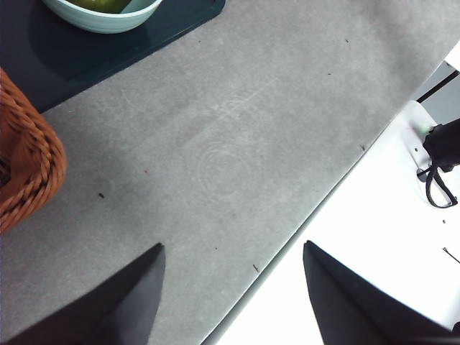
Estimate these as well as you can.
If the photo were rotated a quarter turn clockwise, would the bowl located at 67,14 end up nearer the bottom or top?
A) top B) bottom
A)
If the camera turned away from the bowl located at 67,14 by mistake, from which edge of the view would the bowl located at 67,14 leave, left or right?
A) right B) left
B)
